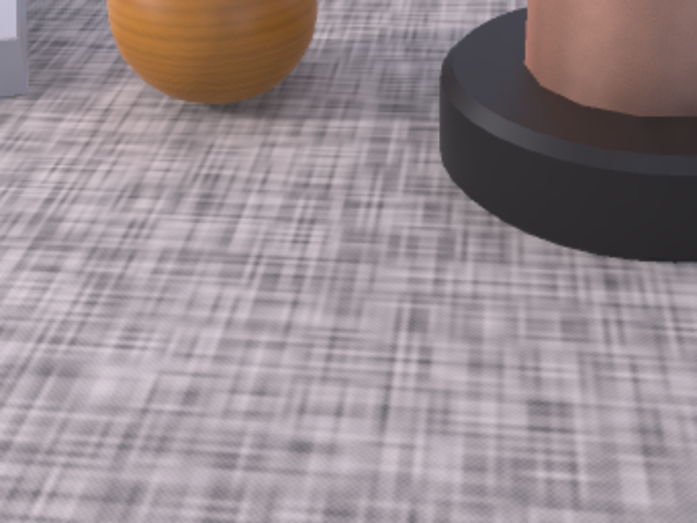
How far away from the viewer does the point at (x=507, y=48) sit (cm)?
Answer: ~36.8 cm.
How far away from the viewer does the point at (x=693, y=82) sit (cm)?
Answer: ~31.6 cm.
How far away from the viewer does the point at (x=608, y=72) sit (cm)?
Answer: ~32.1 cm.
